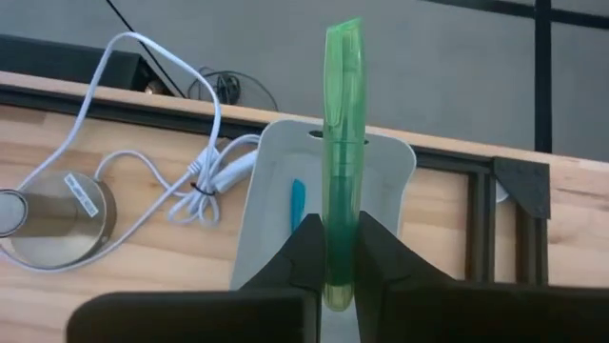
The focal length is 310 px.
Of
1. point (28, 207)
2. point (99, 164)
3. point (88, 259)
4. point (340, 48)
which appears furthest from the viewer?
point (99, 164)

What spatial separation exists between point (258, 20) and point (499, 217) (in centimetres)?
118.3

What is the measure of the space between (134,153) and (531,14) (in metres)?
1.612

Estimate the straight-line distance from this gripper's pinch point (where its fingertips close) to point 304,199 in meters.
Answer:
0.226

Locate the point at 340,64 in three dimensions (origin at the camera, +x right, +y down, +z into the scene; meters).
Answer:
(0.011, -0.030, 0.084)

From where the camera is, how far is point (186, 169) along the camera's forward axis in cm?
34.5

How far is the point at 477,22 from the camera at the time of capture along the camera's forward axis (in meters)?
1.260

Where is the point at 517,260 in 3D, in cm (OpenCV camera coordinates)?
(22.8, 9.2, 32.2)

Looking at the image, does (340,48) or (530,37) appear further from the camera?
(530,37)

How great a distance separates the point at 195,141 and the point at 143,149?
0.061m

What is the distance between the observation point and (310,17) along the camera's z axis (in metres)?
1.235

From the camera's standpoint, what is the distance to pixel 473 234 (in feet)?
1.052

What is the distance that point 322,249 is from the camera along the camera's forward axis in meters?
0.076

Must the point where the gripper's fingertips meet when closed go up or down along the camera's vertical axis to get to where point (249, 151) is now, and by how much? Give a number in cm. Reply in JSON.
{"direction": "up", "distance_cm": 4.1}

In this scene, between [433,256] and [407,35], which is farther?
[407,35]

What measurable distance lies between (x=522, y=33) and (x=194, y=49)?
1.336 m

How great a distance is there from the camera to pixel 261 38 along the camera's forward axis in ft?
3.984

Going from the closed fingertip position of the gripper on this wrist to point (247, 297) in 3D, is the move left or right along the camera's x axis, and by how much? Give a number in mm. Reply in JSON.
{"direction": "left", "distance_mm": 17}

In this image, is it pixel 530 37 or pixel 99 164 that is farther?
pixel 530 37

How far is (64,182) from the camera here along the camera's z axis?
0.327 m

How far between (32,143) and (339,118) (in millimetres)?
415

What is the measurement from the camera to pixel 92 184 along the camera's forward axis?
12.80 inches

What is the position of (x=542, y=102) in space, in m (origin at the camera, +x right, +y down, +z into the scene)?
(0.946, -0.277, 1.193)

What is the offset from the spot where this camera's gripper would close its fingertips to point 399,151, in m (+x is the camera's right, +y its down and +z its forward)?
(0.079, -0.038, 0.172)

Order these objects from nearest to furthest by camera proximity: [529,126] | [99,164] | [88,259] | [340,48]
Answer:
1. [340,48]
2. [88,259]
3. [99,164]
4. [529,126]

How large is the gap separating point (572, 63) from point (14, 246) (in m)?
1.746

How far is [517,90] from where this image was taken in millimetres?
1199
